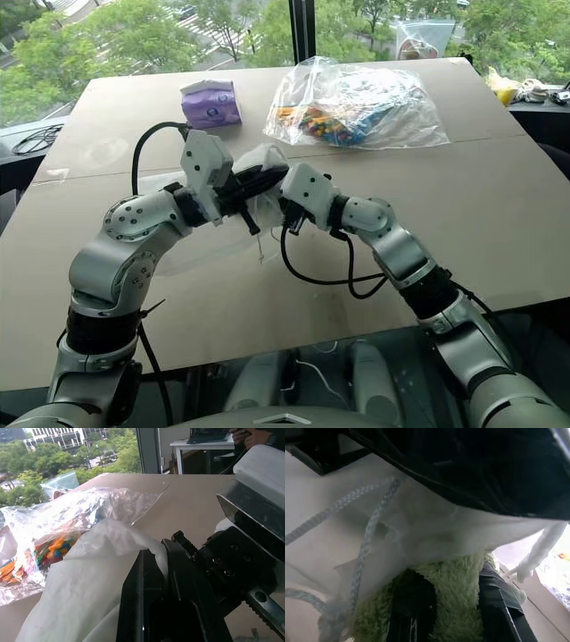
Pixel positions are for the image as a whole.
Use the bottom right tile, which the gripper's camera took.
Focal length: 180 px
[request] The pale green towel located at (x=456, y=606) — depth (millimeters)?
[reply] 60 mm
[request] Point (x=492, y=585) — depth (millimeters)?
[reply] 63 mm
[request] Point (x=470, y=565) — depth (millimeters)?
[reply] 62 mm
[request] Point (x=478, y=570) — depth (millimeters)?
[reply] 63 mm
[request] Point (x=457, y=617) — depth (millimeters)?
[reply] 60 mm
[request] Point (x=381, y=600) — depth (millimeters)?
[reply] 69 mm
